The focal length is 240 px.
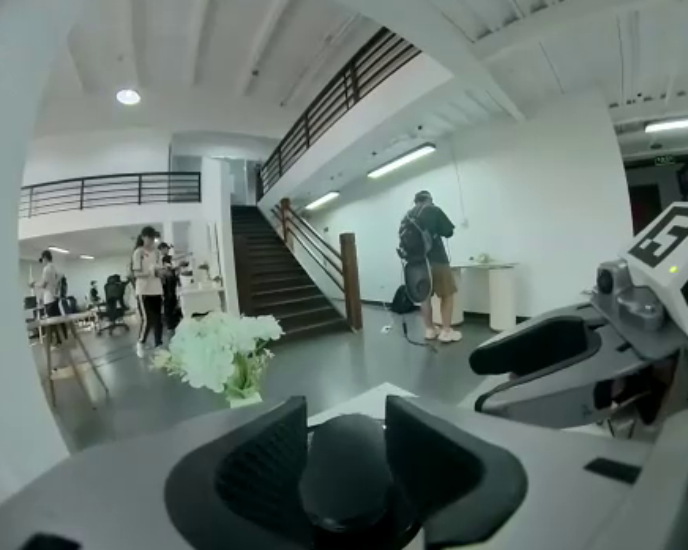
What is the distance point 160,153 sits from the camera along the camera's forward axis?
5068 mm

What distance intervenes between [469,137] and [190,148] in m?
7.175

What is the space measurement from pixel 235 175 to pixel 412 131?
584.2 centimetres

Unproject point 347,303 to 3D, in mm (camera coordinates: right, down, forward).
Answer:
(52, 374, 3100)

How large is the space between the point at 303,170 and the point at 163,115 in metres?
4.796

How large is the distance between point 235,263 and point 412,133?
2.812 metres

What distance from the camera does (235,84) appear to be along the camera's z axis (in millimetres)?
5169

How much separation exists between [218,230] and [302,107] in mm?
6320

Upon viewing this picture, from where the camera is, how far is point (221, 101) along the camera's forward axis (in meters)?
5.392

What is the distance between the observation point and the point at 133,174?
4538 millimetres

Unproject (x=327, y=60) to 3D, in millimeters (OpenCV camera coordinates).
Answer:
(-390, -5125, 4572)

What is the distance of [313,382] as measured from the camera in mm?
1817

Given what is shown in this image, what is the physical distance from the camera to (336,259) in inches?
143.58

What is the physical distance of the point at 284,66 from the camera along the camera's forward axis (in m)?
4.746

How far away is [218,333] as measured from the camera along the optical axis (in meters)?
0.291

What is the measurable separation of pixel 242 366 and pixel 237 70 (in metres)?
7.329

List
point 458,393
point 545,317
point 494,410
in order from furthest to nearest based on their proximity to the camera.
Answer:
point 458,393 → point 545,317 → point 494,410

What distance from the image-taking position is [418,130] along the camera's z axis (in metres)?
2.857

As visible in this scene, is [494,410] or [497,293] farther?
[497,293]

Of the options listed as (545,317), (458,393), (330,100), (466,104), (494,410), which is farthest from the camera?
(330,100)

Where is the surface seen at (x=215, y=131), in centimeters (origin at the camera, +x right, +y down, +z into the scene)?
(-356.2, -401.5, 560.1)

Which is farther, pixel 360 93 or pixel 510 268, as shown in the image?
pixel 360 93

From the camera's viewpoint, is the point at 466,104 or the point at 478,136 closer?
the point at 466,104
